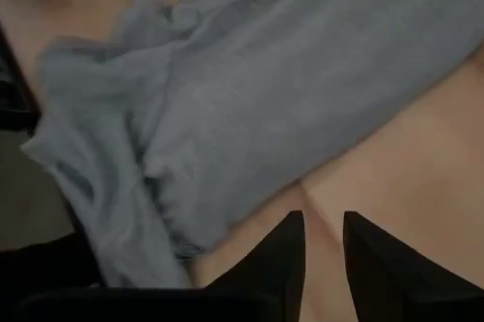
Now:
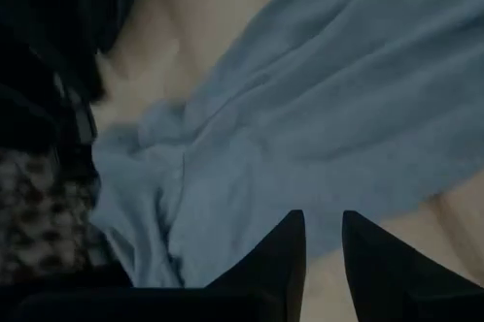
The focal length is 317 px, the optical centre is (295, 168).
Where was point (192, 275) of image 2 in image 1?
[174, 197]
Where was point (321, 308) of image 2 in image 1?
[345, 178]
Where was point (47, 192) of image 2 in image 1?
out of view
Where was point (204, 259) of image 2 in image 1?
[189, 174]
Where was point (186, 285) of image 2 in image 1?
[165, 210]
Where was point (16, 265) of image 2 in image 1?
out of view
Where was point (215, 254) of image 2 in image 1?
[203, 164]
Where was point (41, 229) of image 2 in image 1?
out of view
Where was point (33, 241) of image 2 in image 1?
out of view
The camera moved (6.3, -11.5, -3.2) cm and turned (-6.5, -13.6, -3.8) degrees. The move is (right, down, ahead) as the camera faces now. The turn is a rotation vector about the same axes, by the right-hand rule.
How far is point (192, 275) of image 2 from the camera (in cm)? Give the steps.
In image 1: (174, 197)
Lens distortion: small
Corrected for the turn = (174, 197) rotated by (6.5, 13.6, 3.8) degrees = (254, 155)
Parallax in y = 155 - 275 = -120 px
Pixels from centre = 155 - 168 = -13 px
Depth = (focal length * move down - pixels from centre * move ahead) / parallax = (317 * (-11.5) - (-13) * (-3.2)) / (-120) = (-3645.5 - 41.6) / (-120) = -3687.1 / (-120) = 30.7 cm
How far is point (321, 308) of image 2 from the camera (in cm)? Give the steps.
In image 1: (345, 178)
Lens distortion: small
Corrected for the turn = (345, 178) rotated by (6.5, 13.6, 3.8) degrees = (427, 147)
Parallax in y = 147 - 308 = -161 px
Pixels from centre = 147 - 168 = -21 px
Depth = (focal length * move down - pixels from centre * move ahead) / parallax = (317 * (-11.5) - (-21) * (-3.2)) / (-161) = (-3645.5 - 67.2) / (-161) = -3712.7 / (-161) = 23.1 cm
